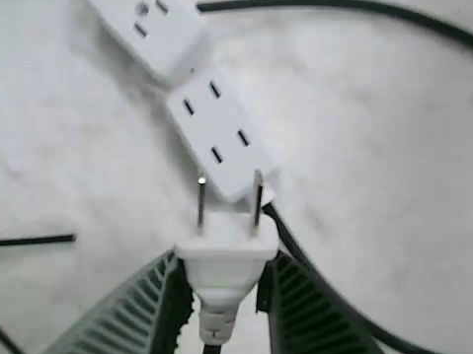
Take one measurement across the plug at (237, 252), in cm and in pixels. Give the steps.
Real size ≈ 2.5 cm
Edge pixels: (185, 267), (277, 241)
Size in the image = √((277 − 185)² + (267 − 241)²) = 96 px
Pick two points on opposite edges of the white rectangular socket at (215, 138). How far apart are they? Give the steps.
Real size ≈ 2.6 cm
Edge pixels: (190, 152), (248, 120)
Size in the image = √((248 − 190)² + (152 − 120)²) = 66 px
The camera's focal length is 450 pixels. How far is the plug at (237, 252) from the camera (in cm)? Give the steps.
Distance from the camera = focal length × real size ÷ size in the image = 450 × 2.5 ÷ 96 = 11.7 cm
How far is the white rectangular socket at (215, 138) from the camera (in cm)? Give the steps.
Distance from the camera = focal length × real size ÷ size in the image = 450 × 2.6 ÷ 66 = 17.7 cm
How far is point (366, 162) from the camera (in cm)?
18.7
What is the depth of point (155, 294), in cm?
10.6
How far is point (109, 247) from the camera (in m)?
0.19
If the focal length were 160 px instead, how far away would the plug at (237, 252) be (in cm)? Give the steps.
Distance from the camera = focal length × real size ÷ size in the image = 160 × 2.5 ÷ 96 = 4.2 cm
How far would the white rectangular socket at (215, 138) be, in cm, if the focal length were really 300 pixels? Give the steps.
Distance from the camera = focal length × real size ÷ size in the image = 300 × 2.6 ÷ 66 = 11.8 cm
